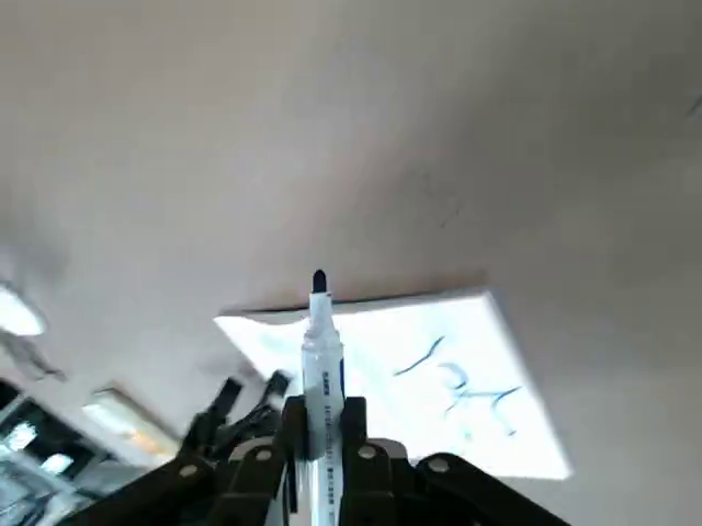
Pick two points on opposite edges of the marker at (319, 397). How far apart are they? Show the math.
Real span: about 1.3 cm
Edges: (305, 398), (343, 397)
Apparent span = sqrt((343 - 305)^2 + (398 - 397)^2) = 38 px
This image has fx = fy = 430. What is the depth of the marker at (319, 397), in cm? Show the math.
Depth = focal length * real span / apparent span = 430 * 1.3 / 38 = 14.7 cm
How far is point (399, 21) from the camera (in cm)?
18.7
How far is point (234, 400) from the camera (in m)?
0.496
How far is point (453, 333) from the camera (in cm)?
29.7
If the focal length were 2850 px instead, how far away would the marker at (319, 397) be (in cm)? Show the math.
Depth = focal length * real span / apparent span = 2850 * 1.3 / 38 = 97.5 cm
